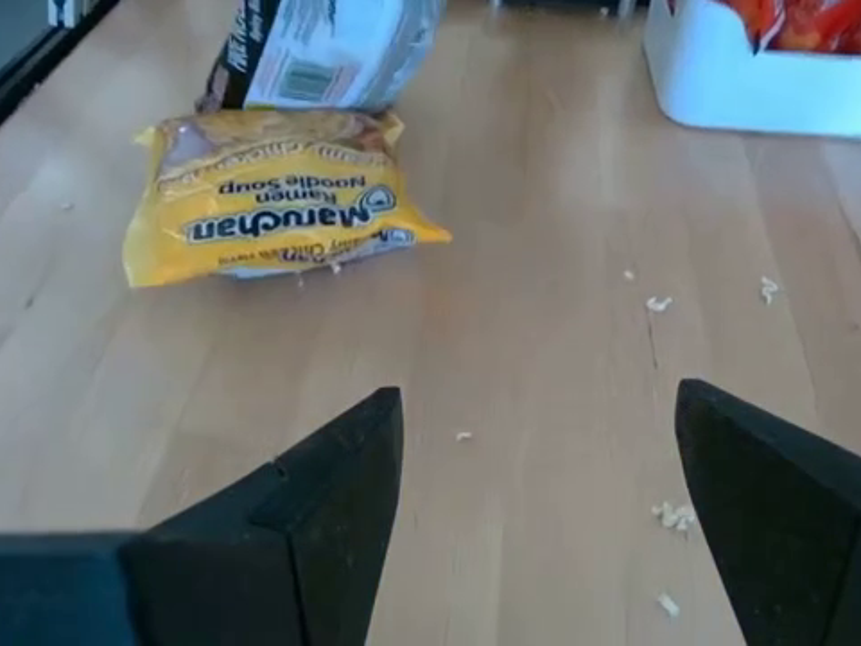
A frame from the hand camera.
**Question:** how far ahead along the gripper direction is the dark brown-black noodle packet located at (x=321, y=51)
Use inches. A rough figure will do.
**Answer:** About 9 inches.

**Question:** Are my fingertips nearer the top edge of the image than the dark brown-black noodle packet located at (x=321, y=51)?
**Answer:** No.

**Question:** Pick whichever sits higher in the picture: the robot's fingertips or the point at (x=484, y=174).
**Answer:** The point at (x=484, y=174).

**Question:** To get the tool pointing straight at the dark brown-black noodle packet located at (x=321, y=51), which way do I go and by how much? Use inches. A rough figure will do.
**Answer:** Left 4 inches, up 3 inches.

